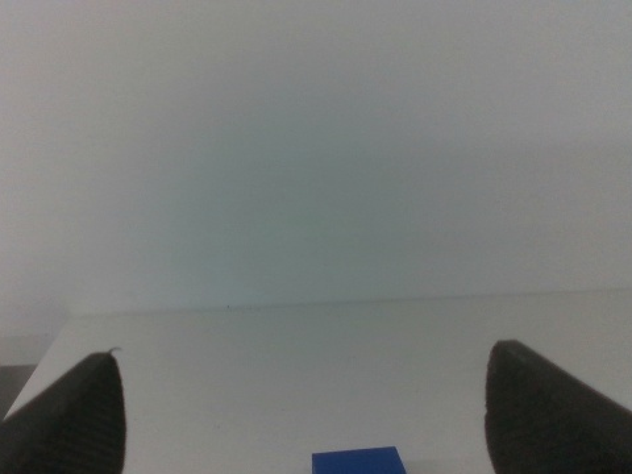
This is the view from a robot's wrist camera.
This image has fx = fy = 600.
Operator: Depth order question: does the spot at (x=340, y=20) come after the spot at (x=611, y=219) going away from the camera?
Robot: no
Operator: I want the one farther from the camera, the spot at (x=424, y=324) or the spot at (x=53, y=373).
Robot: the spot at (x=424, y=324)
Operator: Given the spot at (x=574, y=128) and the spot at (x=566, y=420), return the one closer to the camera.
Robot: the spot at (x=566, y=420)
Operator: Quick one: depth of the spot at (x=52, y=316)?
Robot: approximately 640 mm
Operator: How far apart, point to point, are the spot at (x=566, y=420) and the spot at (x=52, y=316)?
Robot: approximately 641 mm
